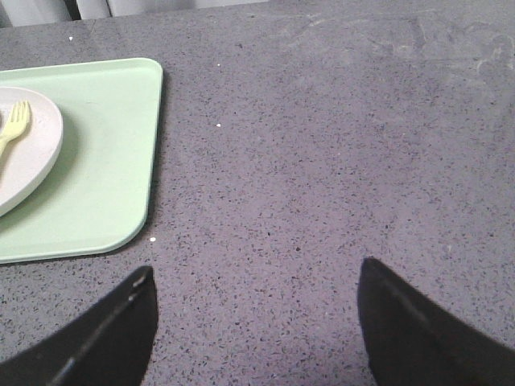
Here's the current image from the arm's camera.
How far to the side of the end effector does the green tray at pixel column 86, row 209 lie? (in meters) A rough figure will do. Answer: Left 0.15 meters.
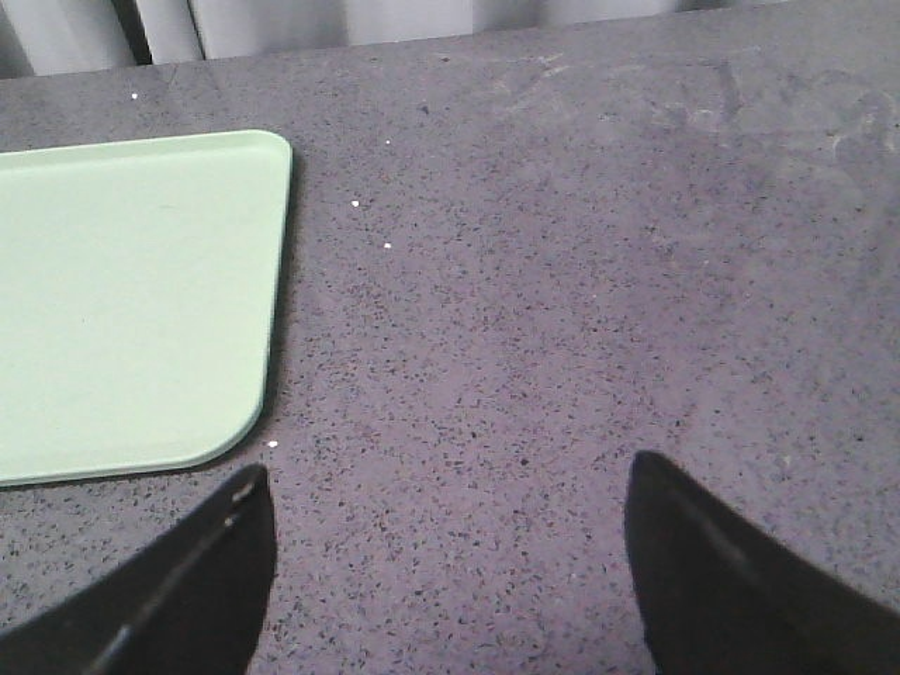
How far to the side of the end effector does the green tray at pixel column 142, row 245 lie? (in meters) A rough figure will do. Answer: Left 0.19 meters.
